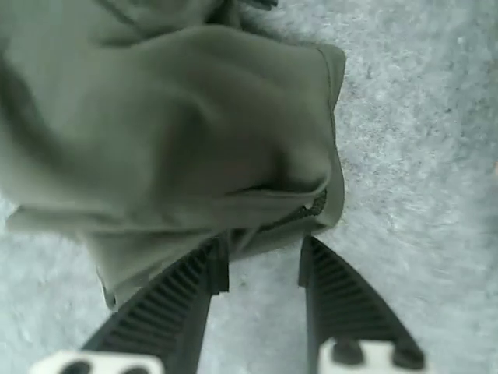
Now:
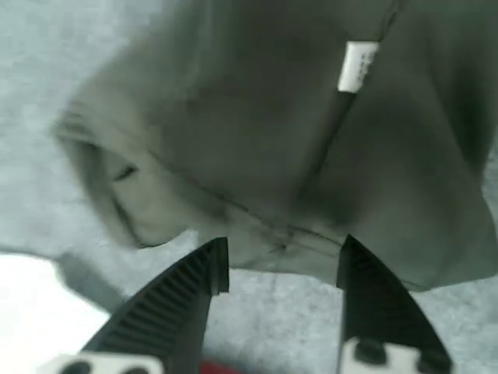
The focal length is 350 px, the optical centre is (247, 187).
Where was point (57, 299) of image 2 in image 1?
out of view
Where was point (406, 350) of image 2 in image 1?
on the gripper
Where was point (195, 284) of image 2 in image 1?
on the gripper
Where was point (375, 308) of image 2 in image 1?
on the gripper
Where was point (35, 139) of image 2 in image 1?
out of view
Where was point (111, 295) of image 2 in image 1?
out of view
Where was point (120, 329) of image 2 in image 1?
on the gripper
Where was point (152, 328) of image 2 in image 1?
on the gripper
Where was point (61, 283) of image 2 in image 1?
out of view
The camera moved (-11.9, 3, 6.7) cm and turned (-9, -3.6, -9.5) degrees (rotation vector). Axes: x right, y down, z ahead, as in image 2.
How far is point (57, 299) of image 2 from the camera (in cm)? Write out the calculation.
In image 1: out of view, so can't triangulate
Depth by eye ≈ 19.2 cm
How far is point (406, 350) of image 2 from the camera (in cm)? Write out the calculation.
In image 1: it moves with the camera, so can't triangulate
Depth by eye ≈ 7.4 cm
